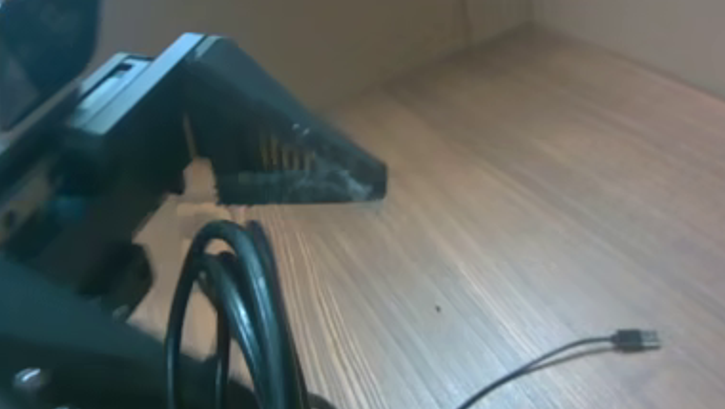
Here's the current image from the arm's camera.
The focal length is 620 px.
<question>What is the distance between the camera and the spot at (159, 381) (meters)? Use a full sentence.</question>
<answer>The image puts the spot at (159, 381) at a depth of 0.140 m.</answer>
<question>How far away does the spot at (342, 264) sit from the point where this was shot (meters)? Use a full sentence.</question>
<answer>In camera coordinates, the spot at (342, 264) has a depth of 0.684 m.</answer>
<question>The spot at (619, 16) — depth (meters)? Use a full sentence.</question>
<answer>The z-distance from the camera to the spot at (619, 16) is 0.871 m.</answer>
